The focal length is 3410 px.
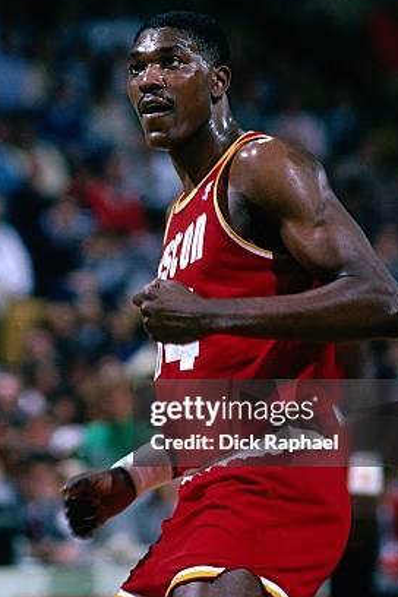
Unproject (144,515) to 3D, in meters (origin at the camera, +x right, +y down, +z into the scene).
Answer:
(-0.29, 1.13, 17.73)

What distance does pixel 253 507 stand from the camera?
8.07 metres

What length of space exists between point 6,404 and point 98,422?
979 mm

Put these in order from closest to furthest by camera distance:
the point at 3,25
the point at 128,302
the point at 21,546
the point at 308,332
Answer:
the point at 308,332
the point at 21,546
the point at 128,302
the point at 3,25

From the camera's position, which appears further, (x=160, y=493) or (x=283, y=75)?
(x=283, y=75)

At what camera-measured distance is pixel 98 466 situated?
1816 centimetres

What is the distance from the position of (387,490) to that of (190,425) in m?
12.0

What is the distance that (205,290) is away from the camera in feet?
27.8

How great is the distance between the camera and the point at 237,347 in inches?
330

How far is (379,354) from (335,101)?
370 inches

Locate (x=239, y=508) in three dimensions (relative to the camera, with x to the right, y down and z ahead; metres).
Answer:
(0.09, 0.49, 8.04)

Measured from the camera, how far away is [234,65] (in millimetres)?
31282

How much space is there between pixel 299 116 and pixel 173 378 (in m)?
21.9

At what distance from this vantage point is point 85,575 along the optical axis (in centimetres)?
1667

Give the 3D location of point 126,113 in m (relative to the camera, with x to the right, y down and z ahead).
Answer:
(-0.60, -1.54, 28.40)

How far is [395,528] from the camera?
66.4ft

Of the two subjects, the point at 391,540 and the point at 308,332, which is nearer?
the point at 308,332

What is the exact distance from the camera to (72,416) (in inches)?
802

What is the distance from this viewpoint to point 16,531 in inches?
688

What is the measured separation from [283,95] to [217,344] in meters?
23.4

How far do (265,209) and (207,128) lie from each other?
2.44 ft

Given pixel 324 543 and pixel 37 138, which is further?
pixel 37 138

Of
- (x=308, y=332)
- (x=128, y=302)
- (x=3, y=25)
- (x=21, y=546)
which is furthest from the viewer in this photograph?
(x=3, y=25)
